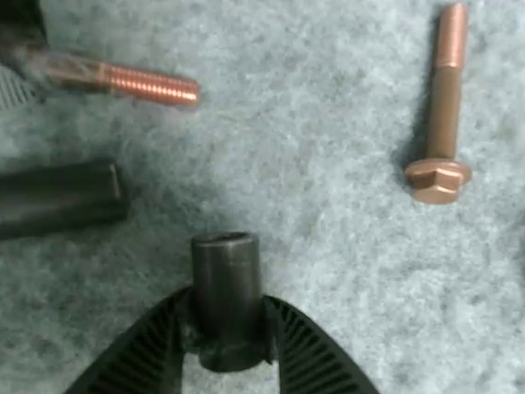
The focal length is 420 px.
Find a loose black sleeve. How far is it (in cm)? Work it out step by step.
Position in the image: (52, 197)
Opposite edges: (49, 166), (59, 231)
Size in the image = √((59 − 49)² + (231 − 166)²) = 66 px
Physical size ≈ 1.8 cm
Distance = focal length × physical size / size in the image = 420 × 1.8 / 66 = 11.5 cm
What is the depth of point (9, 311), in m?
0.117
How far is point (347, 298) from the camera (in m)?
0.137
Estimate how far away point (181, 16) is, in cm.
13.8
